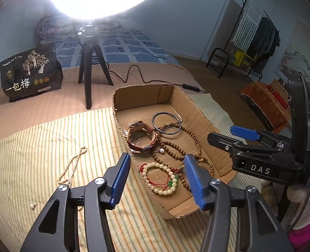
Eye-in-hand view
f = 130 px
- the black tripod at (89, 60) vs the surface at (56, 169) farther: The black tripod at (89, 60).
- camera-nearest of the surface at (80, 53) and the red-strap watch at (142, 138): The red-strap watch at (142, 138).
- depth reading for the surface at (70, 117): 25.4 centimeters.
- the shallow cardboard box at (122, 118) depth (from camera): 28.5 centimeters.
- the surface at (58, 185) camera depth: 16.2 centimeters.
